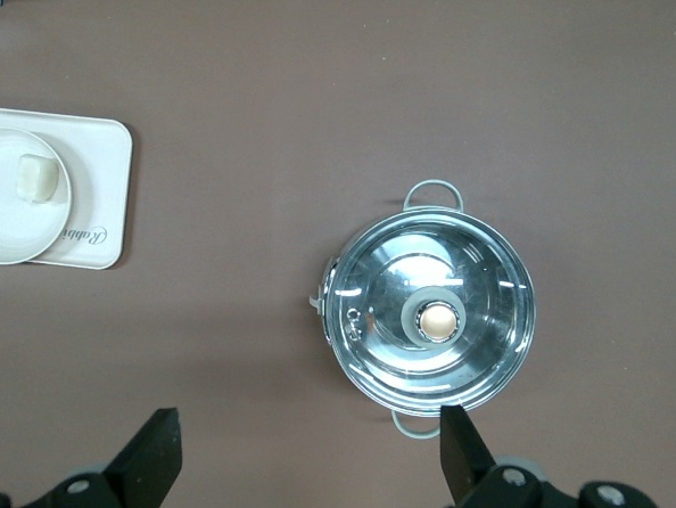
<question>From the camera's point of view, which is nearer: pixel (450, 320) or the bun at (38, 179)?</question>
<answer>Pixel (450, 320)</answer>
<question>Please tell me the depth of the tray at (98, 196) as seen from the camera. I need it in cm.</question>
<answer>Approximately 64.5 centimetres</answer>
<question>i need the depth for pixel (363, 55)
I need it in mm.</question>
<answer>Approximately 630 millimetres</answer>
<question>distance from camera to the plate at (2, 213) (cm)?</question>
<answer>Approximately 65.1 centimetres</answer>
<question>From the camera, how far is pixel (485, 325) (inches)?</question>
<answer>Approximately 21.7 inches</answer>
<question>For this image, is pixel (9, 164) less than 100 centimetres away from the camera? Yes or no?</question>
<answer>Yes</answer>
